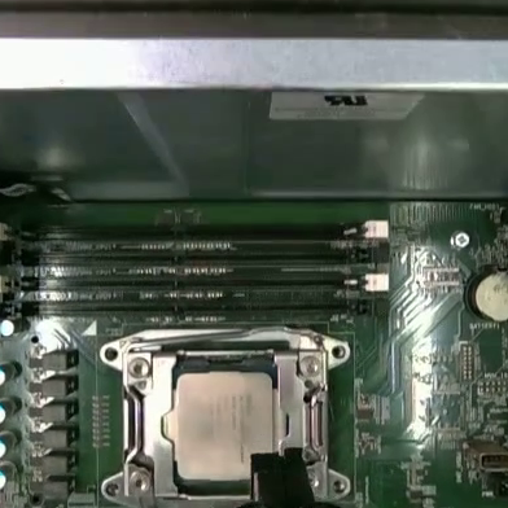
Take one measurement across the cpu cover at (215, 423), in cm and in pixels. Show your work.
Actual span ≈ 8.2 cm
Edges: (124, 424), (327, 422)
Span in the image = sqrt((327 - 124)^2 + (424 - 422)^2) = 203 px
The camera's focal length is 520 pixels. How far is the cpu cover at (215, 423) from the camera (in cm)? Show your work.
Depth = focal length * actual span / span in the image = 520 * 8.2 / 203 = 21.0 cm
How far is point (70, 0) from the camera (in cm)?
6.4
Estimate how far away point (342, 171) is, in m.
0.166
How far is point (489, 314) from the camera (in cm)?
21.0
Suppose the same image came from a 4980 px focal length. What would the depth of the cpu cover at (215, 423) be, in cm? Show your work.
Depth = focal length * actual span / span in the image = 4980 * 8.2 / 203 = 201.2 cm
